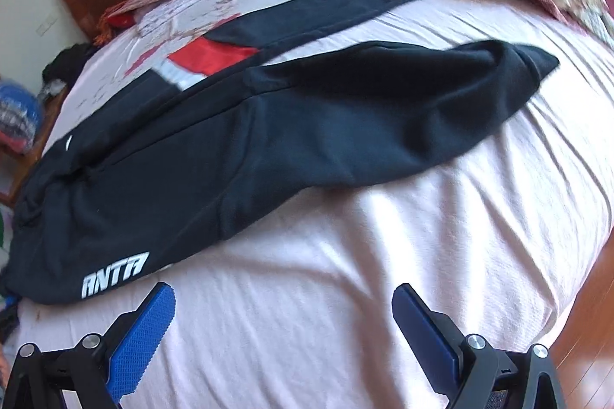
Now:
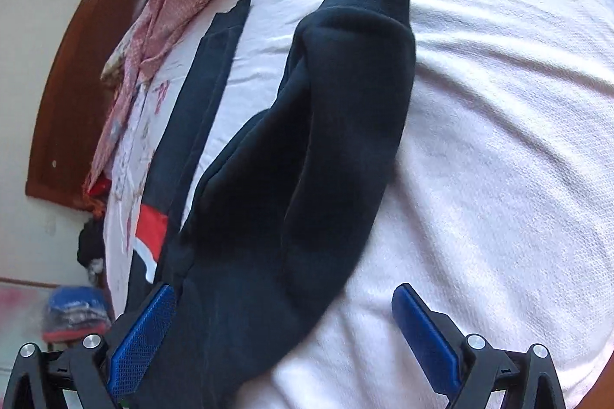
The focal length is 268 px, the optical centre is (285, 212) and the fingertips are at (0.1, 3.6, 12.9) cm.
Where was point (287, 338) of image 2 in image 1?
[396, 169]
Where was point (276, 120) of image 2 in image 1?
[450, 59]
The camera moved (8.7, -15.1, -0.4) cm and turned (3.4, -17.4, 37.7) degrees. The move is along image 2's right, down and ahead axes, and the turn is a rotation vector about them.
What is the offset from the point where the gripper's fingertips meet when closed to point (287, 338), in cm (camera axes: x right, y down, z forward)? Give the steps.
In image 1: (396, 169)
Lens distortion: too large to triangulate
Estimated depth ≈ 14.9 cm
Right of the camera ≈ 0.1 cm
Down from the camera ≈ 7.6 cm
Offset = (right, down, depth) − fingertips = (0.1, 7.6, 14.9) − (0.1, 3.6, 12.9) = (0.0, 4.0, 2.0) cm
Is that point where the fingertips would close? no
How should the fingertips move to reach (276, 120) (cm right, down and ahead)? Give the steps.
In image 1: (450, 59)
Lens distortion: too large to triangulate
Estimated depth ≈ 13.5 cm
Right of the camera ≈ -0.4 cm
Down from the camera ≈ -4.9 cm
Offset = (right, down, depth) − fingertips = (-0.4, -4.9, 13.5) − (0.1, 3.6, 12.9) = (-0.5, -8.5, 0.6) cm
Is that point where the fingertips would close? no
